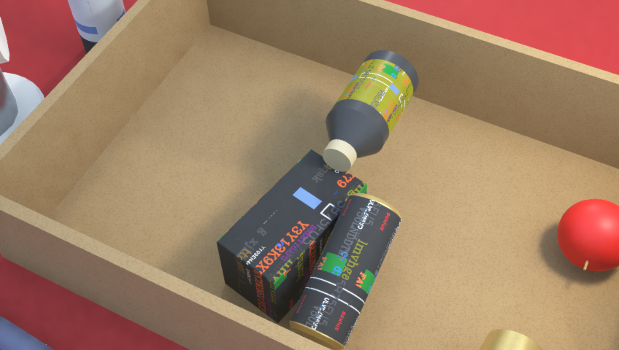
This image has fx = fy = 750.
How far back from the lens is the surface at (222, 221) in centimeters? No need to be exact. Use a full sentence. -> The surface at (222, 221) has a depth from the camera of 79 centimeters.
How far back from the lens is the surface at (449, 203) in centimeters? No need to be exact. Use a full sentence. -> The surface at (449, 203) has a depth from the camera of 80 centimeters.
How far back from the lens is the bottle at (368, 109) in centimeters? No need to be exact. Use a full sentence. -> The bottle at (368, 109) has a depth from the camera of 71 centimeters.
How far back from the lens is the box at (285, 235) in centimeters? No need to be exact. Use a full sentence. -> The box at (285, 235) has a depth from the camera of 68 centimeters.
